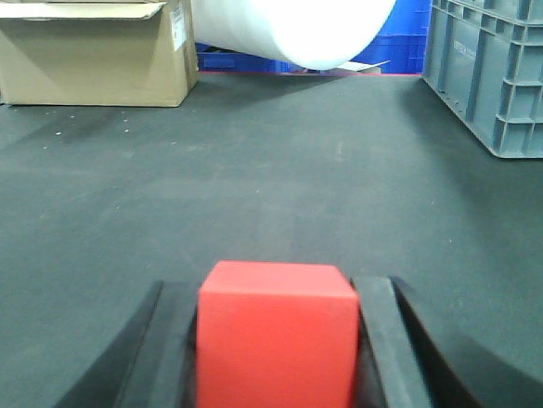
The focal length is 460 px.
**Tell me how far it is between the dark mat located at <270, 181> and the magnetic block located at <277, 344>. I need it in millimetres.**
approx. 677 millimetres

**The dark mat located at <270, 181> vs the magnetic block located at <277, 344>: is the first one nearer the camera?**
no

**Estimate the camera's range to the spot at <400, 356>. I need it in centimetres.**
approx. 8.4 centimetres

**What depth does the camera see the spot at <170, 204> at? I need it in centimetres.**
approx. 70.3 centimetres

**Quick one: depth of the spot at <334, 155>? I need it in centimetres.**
approx. 84.7 centimetres

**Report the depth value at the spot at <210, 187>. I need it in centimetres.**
approx. 75.1 centimetres

